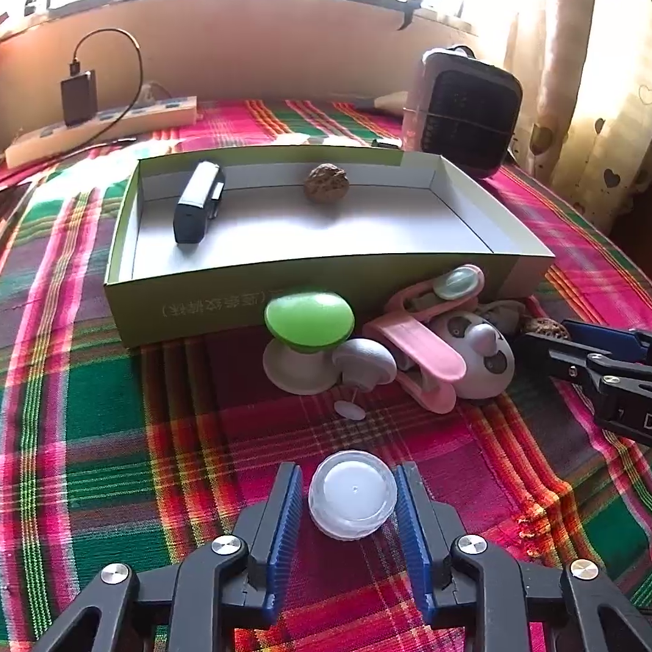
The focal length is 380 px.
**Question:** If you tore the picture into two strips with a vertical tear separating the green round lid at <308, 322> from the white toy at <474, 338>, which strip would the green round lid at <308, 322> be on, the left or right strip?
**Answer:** left

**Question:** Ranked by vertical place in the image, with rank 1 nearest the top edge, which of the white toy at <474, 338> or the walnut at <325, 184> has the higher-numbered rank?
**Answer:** the white toy

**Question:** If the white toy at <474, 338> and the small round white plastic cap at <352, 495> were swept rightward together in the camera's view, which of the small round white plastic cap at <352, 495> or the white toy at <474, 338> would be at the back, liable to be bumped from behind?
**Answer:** the small round white plastic cap

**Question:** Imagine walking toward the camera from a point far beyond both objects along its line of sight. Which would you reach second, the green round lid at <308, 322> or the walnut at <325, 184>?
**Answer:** the green round lid

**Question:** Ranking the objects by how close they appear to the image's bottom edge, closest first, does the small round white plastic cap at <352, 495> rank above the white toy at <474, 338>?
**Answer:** yes

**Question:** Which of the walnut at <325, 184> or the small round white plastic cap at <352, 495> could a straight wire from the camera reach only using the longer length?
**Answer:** the walnut

